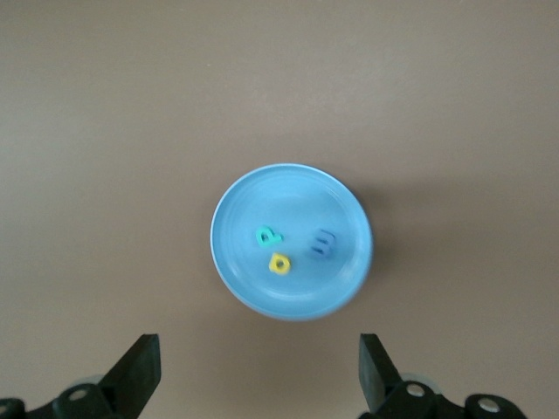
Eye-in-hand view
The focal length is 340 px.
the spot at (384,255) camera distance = 0.422 m
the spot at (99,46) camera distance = 0.418 m
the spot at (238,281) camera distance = 0.439 m
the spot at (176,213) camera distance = 0.451 m
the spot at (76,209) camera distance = 0.471 m
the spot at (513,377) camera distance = 0.430 m
